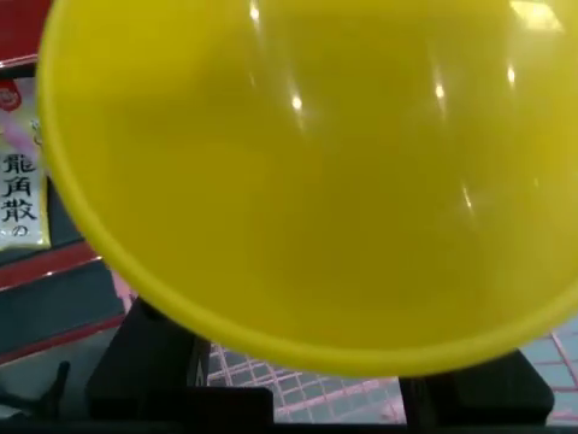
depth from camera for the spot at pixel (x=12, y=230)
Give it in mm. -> 536
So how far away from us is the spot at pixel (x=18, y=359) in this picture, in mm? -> 921
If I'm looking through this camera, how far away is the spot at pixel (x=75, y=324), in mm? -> 878
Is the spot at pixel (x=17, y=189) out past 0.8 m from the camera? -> no
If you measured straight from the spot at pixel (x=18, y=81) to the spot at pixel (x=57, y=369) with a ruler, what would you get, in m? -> 0.788
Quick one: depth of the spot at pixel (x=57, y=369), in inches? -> 36.9
